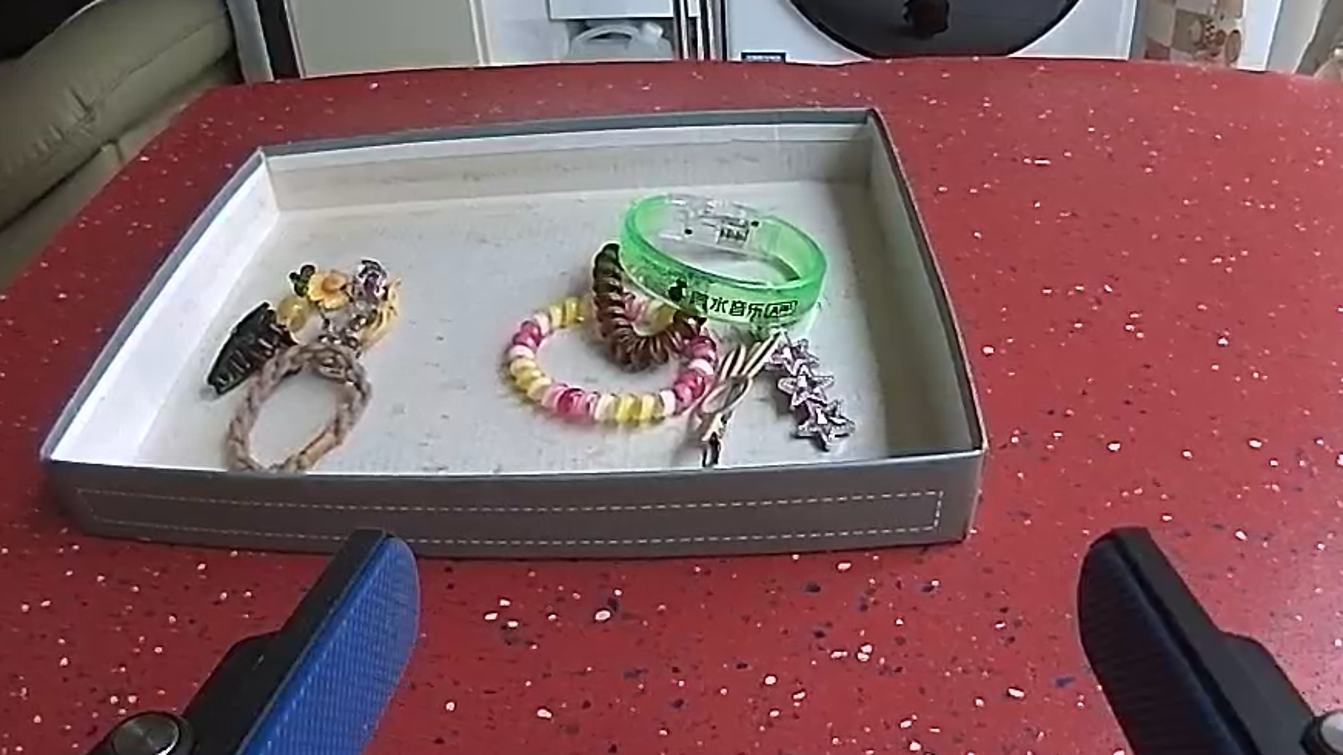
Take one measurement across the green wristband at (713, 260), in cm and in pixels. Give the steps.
Physical span ≈ 7.2 cm
Edge pixels: (620, 238), (823, 286)
Span in the image = √((823 - 620)² + (286 - 238)²) = 209 px
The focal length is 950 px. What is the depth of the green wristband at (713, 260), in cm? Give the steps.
Depth = focal length · physical span / span in the image = 950 · 7.2 / 209 = 32.7 cm
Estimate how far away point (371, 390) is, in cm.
30.6
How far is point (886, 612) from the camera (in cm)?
24.2
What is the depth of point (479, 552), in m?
0.256
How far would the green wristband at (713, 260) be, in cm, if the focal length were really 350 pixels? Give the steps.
Depth = focal length · physical span / span in the image = 350 · 7.2 / 209 = 12.1 cm
